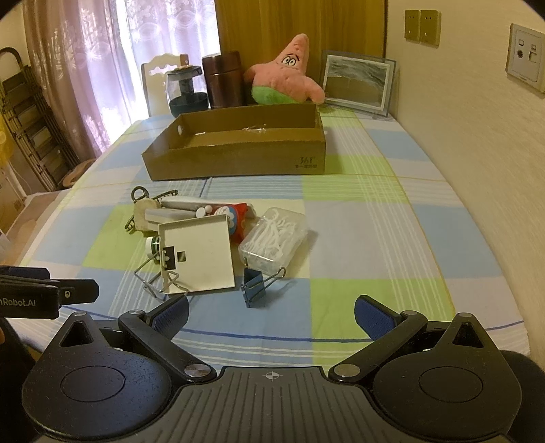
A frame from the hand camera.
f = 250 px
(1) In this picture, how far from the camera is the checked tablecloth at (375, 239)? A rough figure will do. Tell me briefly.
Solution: It's roughly 32 centimetres from the lens.
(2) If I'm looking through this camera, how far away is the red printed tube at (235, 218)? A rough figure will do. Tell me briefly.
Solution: The camera is 31 centimetres from the red printed tube at (235, 218).
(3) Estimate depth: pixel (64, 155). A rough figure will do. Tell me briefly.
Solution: About 168 centimetres from the camera.
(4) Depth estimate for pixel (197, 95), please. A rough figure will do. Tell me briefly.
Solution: 66 centimetres.
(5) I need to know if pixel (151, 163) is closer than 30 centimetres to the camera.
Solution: No.
